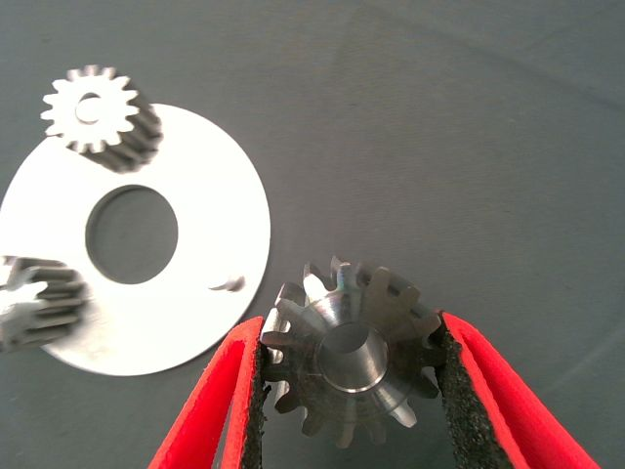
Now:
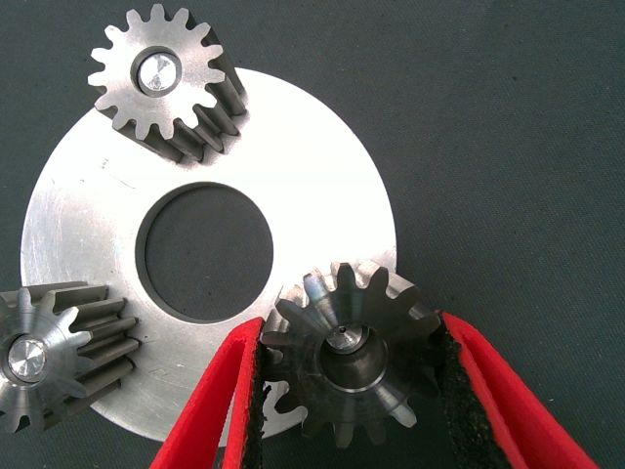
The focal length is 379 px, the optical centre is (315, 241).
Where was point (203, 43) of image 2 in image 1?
[123, 89]
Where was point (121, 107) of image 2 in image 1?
[66, 133]
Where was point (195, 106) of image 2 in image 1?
[118, 132]
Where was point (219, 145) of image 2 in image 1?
[141, 158]
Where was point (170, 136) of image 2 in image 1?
[98, 151]
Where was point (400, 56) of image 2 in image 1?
[274, 92]
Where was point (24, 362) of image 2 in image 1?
out of view
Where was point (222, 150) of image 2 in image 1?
[144, 162]
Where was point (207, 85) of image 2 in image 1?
[126, 117]
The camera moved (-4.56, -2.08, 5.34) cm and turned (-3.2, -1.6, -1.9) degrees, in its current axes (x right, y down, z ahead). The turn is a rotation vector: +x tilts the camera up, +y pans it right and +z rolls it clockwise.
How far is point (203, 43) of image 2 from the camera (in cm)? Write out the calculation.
In image 1: (123, 89)
Lens distortion: small
Corrected for the turn = (123, 89) rotated by (3.2, 1.6, 1.9) degrees = (137, 60)
Parallax in x = 137 - 203 = -66 px
Pixels from centre = 137 - 315 = -178 px
Depth = (focal length * move right - pixels from centre * move ahead) / parallax = (379 * (-4.56) - (-178) * 5.34) / (-66) = (-1728.24 - (-950.52)) / (-66) = -777.72 / (-66) = 11.8 cm
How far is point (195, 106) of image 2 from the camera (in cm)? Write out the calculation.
In image 1: (118, 132)
Lens distortion: small
Corrected for the turn = (118, 132) rotated by (3.2, 1.6, 1.9) degrees = (132, 104)
Parallax in x = 132 - 195 = -63 px
Pixels from centre = 132 - 315 = -183 px
Depth = (focal length * move right - pixels from centre * move ahead) / parallax = (379 * (-4.56) - (-183) * 5.34) / (-63) = (-1728.24 - (-977.22)) / (-63) = -751.02 / (-63) = 11.9 cm
